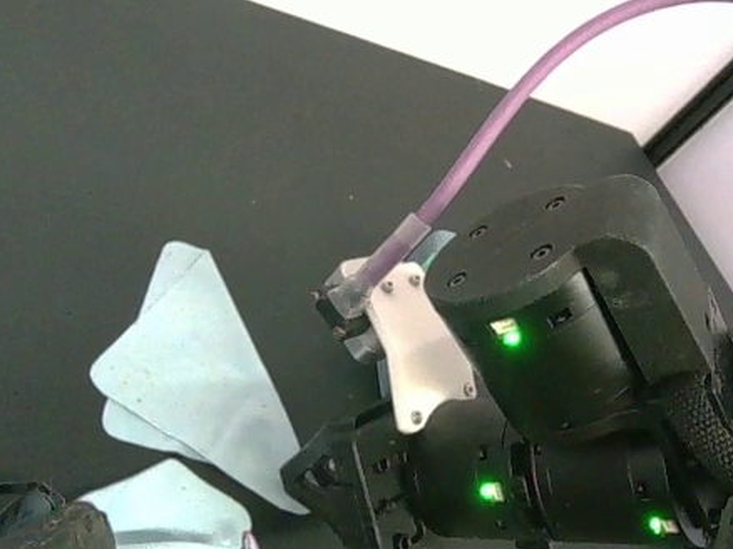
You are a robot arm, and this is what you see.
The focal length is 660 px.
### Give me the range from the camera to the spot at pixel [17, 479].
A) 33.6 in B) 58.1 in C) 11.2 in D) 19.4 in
C

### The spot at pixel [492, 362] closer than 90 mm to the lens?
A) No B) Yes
A

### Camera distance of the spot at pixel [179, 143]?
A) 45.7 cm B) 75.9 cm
A

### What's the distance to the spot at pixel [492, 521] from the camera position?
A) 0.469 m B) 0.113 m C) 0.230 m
C

